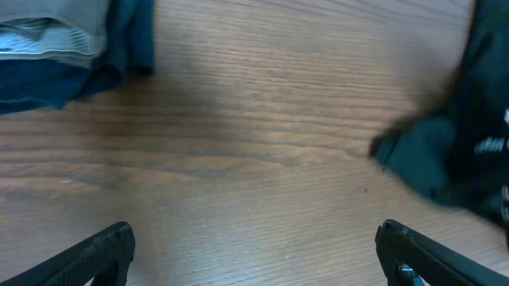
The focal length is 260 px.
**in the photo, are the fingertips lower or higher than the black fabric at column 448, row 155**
In the photo, the fingertips appear lower than the black fabric at column 448, row 155.

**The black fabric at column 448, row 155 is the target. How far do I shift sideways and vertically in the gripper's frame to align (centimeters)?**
Move 25.0 cm right and 8.9 cm down.

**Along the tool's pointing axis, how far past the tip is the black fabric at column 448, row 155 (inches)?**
8.8 in or so.

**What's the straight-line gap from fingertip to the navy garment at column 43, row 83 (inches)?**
6.5 in away.

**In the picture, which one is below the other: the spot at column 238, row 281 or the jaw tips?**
The spot at column 238, row 281 appears below the jaw tips in the picture.

